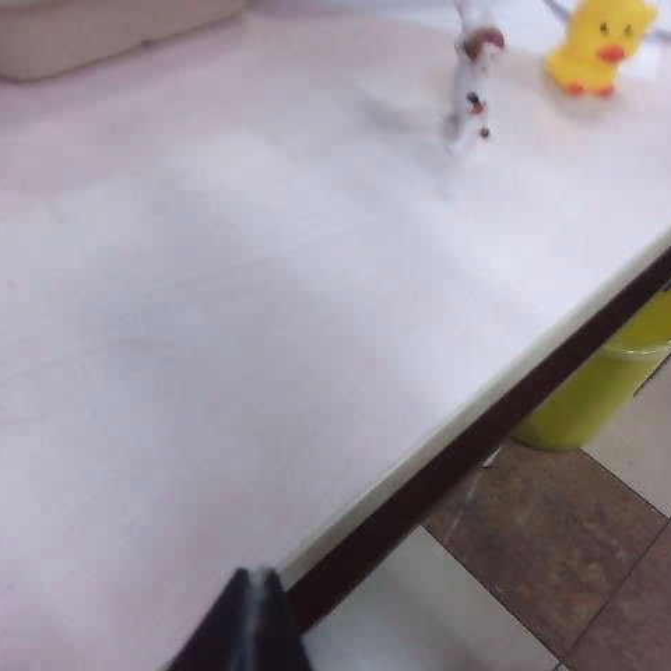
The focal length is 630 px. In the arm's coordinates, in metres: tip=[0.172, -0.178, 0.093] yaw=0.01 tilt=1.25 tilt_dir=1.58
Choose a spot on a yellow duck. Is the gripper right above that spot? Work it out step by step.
Yellow duck: pixel (605, 31)
Going straight down, the gripper lands: below the image
Error right in the image ≈ 0.142 m
Error up in the image ≈ 0.283 m
Image right, in the arm's axes = (cos(yaw), sin(yaw)) = (cos(0.01), sin(0.01)) = (1.000, 0.010)
Image up, in the arm's axes = (-sin(yaw), cos(yaw)) = (-0.010, 1.000)
Move = error right × image right + error up × image up = 0.142 × (1.000, 0.010) + 0.283 × (-0.010, 1.000) = (0.139, 0.284) m
Goal = tip + move = (0.172, -0.178) + (0.139, 0.284) = (0.311, 0.106) m
Distance to move = √(0.139² + 0.284²) = 0.316 m
Lined up (within 0.02 m)? 0.316 ≥ 0.02, so no
